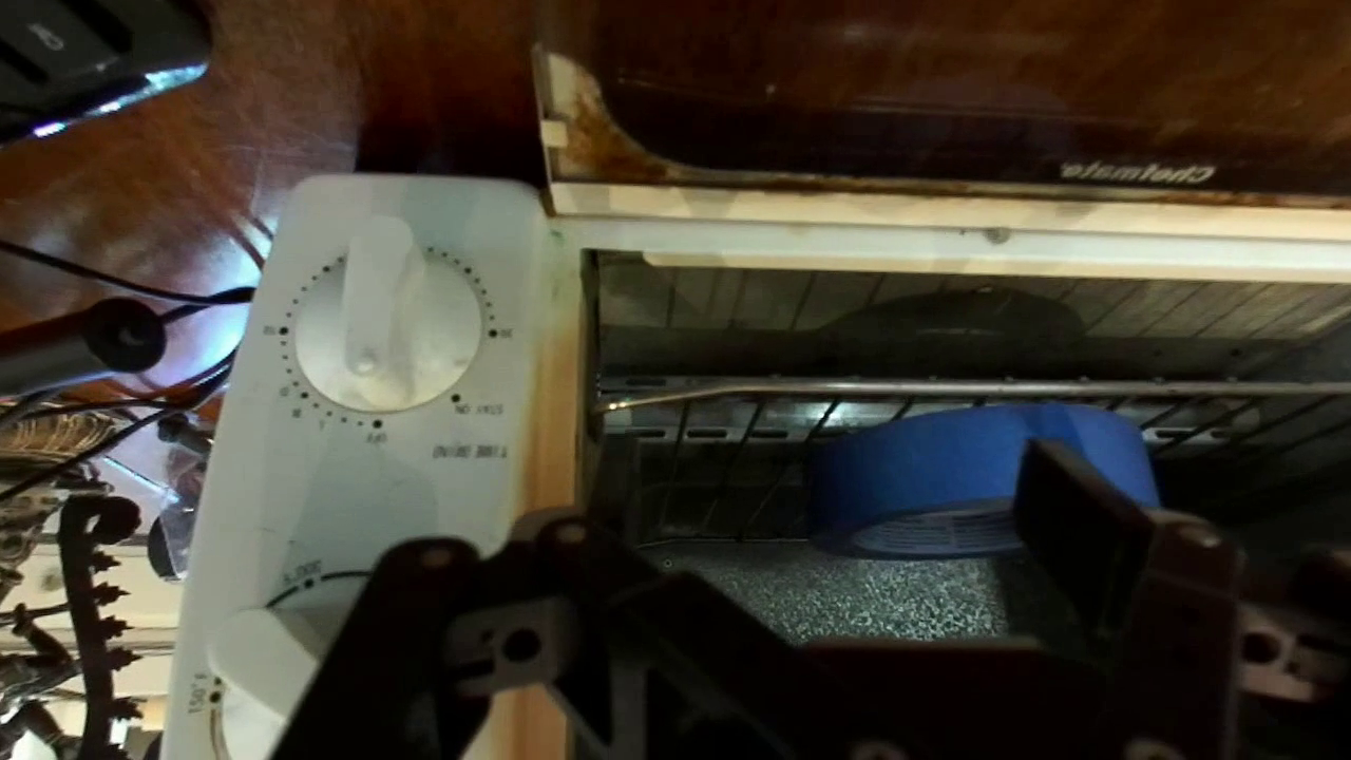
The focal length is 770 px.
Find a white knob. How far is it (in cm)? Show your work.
Location: (386, 320)
Opposite edges: (329, 399), (444, 261)
Apparent size = √((444 − 329)² + (399 − 261)²) = 180 px
Real size ≈ 4.0 cm
Distance = focal length × real size ÷ apparent size = 770 × 4.0 ÷ 180 = 17.1 cm
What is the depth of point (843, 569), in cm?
40.6
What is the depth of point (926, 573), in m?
0.41
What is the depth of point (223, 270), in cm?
27.6
